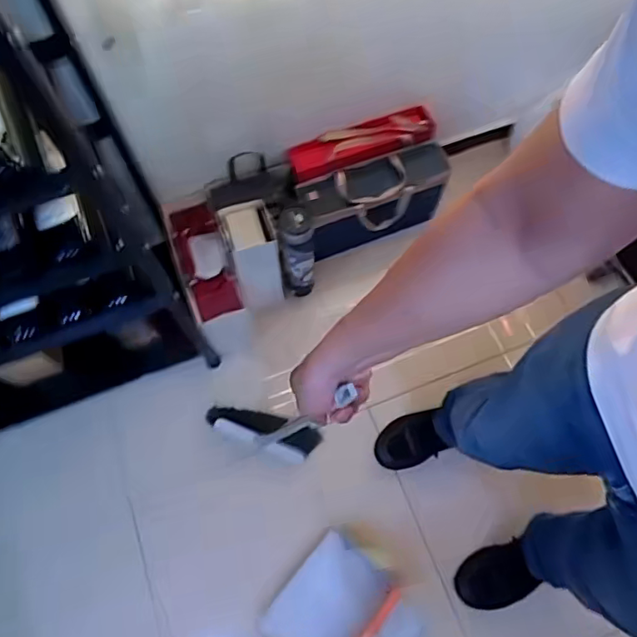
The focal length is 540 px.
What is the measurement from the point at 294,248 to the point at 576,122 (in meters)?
0.974

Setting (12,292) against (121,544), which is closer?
(12,292)

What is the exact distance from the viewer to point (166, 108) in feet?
3.301

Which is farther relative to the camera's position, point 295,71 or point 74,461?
point 74,461

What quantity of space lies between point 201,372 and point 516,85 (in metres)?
1.059

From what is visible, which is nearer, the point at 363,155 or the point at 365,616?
the point at 365,616

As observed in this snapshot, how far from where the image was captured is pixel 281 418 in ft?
4.507

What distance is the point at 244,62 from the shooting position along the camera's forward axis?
958mm

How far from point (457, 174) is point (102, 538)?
4.671 feet

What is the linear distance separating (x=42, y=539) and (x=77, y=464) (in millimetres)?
184

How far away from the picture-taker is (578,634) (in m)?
1.224

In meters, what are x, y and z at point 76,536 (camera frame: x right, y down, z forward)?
(-0.598, 0.524, 1.385)

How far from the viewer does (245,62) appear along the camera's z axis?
3.145ft

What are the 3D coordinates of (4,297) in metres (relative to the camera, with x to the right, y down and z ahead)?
(-0.462, -0.034, 0.778)

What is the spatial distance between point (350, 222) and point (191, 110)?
0.502 meters

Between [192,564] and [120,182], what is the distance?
0.892 metres

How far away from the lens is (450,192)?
1658 millimetres

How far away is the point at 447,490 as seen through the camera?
1.328 meters

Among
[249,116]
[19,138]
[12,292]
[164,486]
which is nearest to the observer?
[19,138]

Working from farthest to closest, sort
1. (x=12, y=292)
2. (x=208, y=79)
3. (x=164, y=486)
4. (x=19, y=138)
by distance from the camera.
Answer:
(x=164, y=486)
(x=208, y=79)
(x=12, y=292)
(x=19, y=138)

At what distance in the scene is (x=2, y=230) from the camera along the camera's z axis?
698mm

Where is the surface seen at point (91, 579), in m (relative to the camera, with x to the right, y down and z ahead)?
(-0.552, 0.618, 1.377)

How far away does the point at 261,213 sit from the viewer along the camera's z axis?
3.918ft
